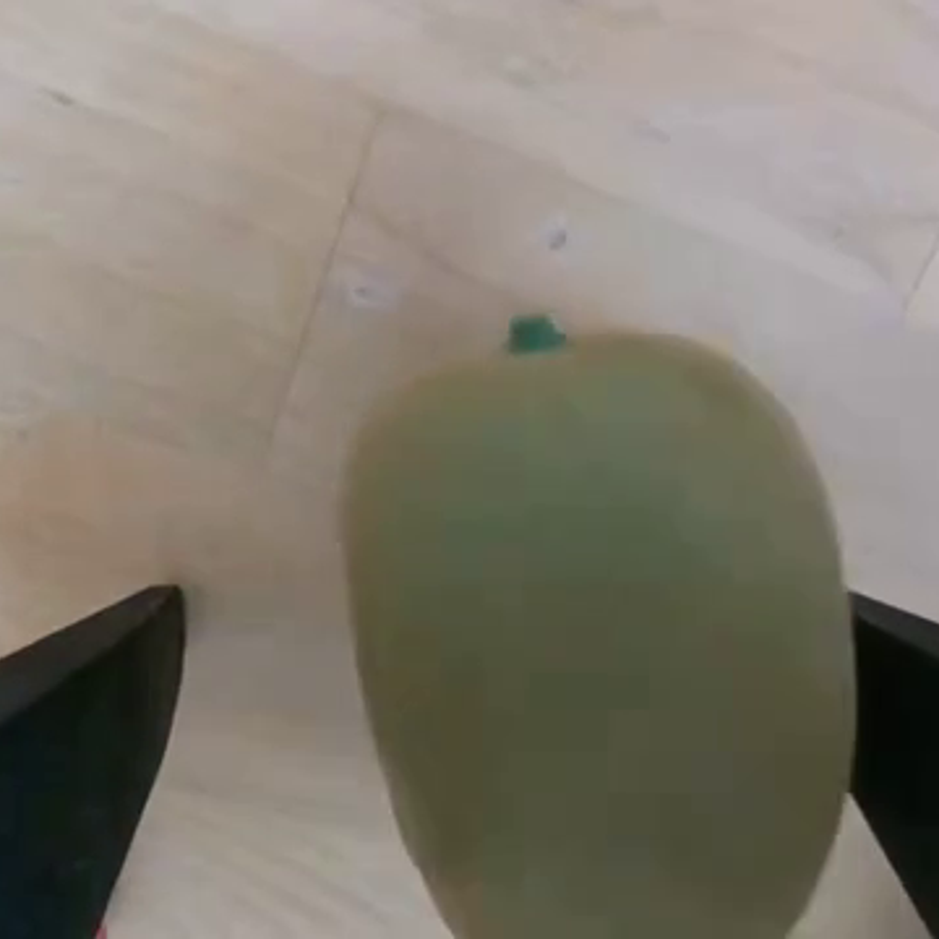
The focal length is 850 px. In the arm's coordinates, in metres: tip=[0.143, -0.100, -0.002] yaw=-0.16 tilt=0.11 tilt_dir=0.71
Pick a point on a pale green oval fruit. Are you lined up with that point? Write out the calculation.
Pale green oval fruit: at (593, 601)
Spot straight below the gripper: (484, 615)
Gap right in the image ~ 0.005 m
Gap up in the image ~ 0.015 m
Image right, in the arm's axes = (cos(yaw), sin(yaw)) = (cos(-0.16), sin(-0.16)) = (0.987, -0.159)
Image up, in the arm's axes = (-sin(yaw), cos(yaw)) = (0.159, 0.987)
Move = gap right * image right + gap up * image up = 0.005 * (0.987, -0.159) + 0.015 * (0.159, 0.987) = (0.007, 0.014) m
New position = tip + move = (0.143, -0.100) + (0.007, 0.014) = (0.150, -0.086) m
Distance to move = sqrt(0.007**2 + 0.014**2) = 0.016 m
Lined up (within 0.02 m)? 0.016 < 0.02, so yes
